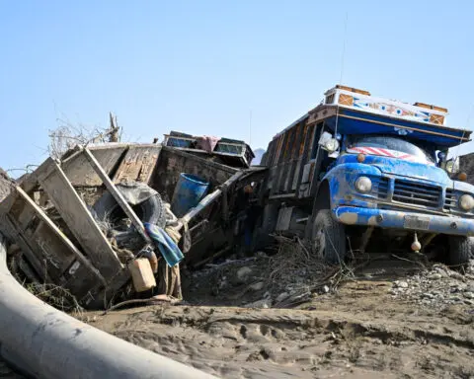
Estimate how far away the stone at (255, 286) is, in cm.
779.3
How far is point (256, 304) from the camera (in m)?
6.855
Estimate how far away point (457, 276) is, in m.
6.826
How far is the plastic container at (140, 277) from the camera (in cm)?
585.5
